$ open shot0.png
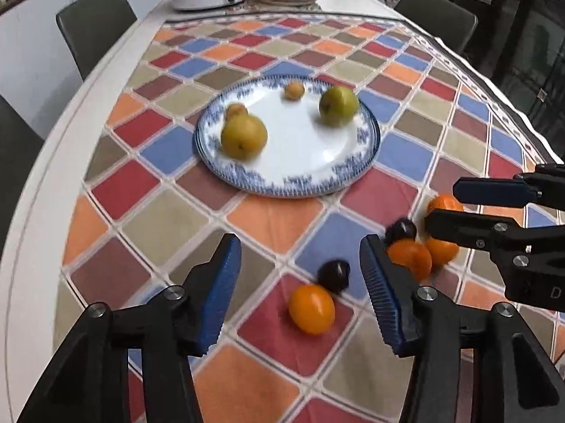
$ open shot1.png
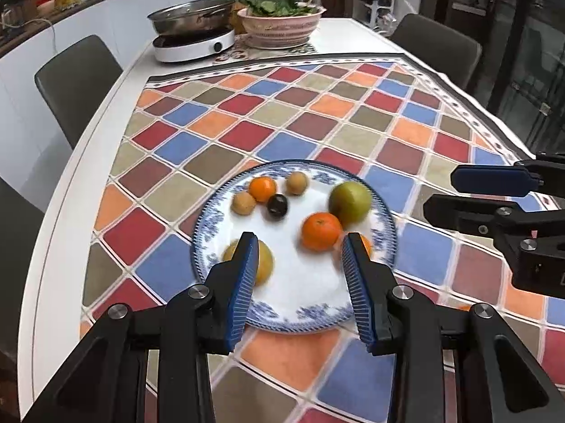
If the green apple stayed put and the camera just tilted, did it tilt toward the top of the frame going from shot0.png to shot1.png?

yes

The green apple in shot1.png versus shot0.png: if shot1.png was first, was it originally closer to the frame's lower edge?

yes

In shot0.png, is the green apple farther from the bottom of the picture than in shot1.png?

yes

